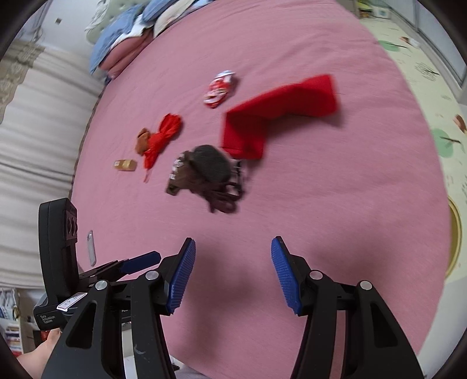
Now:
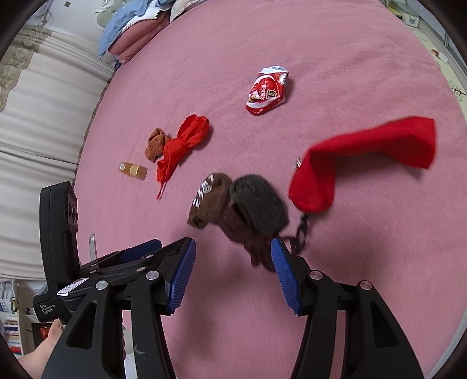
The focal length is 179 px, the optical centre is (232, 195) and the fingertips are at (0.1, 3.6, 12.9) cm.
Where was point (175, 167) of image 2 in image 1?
[158, 155]
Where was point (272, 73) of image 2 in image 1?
[222, 76]
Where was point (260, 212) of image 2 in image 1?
[209, 166]
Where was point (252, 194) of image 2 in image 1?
[203, 155]
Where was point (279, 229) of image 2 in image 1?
[226, 178]
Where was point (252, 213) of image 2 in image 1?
[203, 167]
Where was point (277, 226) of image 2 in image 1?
[224, 176]
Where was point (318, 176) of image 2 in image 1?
[238, 131]
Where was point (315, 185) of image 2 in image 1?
[235, 136]
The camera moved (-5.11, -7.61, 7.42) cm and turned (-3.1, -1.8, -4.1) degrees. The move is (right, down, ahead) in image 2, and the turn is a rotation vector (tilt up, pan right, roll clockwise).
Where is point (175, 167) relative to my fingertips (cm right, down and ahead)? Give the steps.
Same point in image 1: (158, 155)
Lens distortion: too large to triangulate
Depth ≈ 32.2 cm
Right of the camera ≈ -10.7 cm
Down from the camera ≈ -5.3 cm
From the fingertips = (right, down, depth) − fingertips = (-10.7, -5.3, 32.2) − (0.1, 3.6, 12.9) = (-10.8, -8.9, 19.3) cm
Would closing now pinch that exact spot? no
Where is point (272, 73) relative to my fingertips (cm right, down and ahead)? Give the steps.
Same point in image 1: (222, 76)
Lens distortion: too large to triangulate
Depth ≈ 21.2 cm
Right of the camera ≈ 5.8 cm
Down from the camera ≈ -17.9 cm
From the fingertips = (right, down, depth) − fingertips = (5.8, -17.9, 21.2) − (0.1, 3.6, 12.9) = (5.7, -21.5, 8.3) cm
Would closing now pinch that exact spot? no
